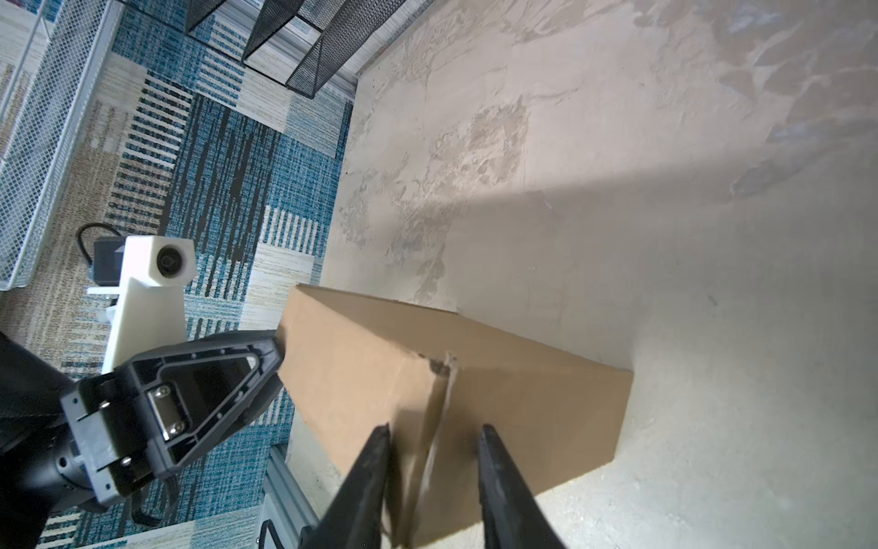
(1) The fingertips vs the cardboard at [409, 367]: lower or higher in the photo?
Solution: The fingertips are lower in the photo.
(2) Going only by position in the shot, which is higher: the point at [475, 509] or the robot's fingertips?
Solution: The robot's fingertips are higher in the shot.
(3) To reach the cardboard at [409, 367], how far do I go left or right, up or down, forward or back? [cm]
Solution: 0.6 centimetres left, 2.3 centimetres up and 0.8 centimetres forward in the gripper frame.
